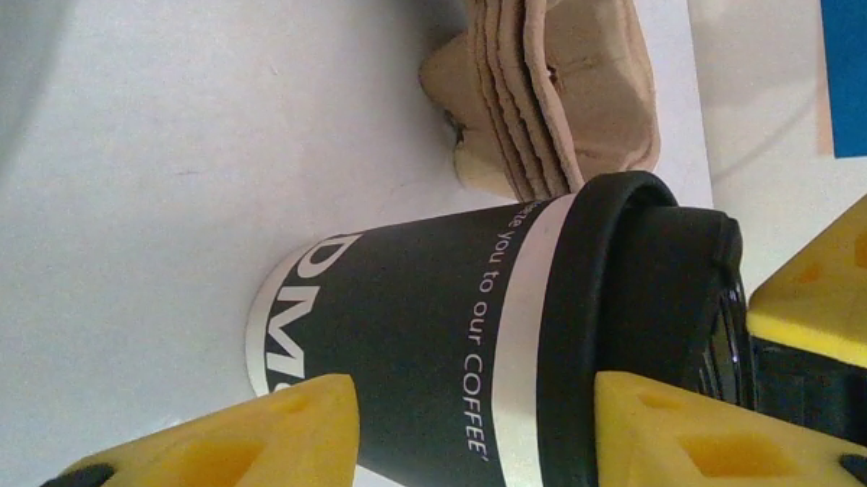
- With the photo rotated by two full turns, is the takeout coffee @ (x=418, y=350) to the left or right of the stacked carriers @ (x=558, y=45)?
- Left.
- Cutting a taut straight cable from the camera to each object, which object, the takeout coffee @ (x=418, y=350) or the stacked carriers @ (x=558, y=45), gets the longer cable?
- The stacked carriers.
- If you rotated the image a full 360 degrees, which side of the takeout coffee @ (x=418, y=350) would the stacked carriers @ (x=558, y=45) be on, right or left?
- Right.
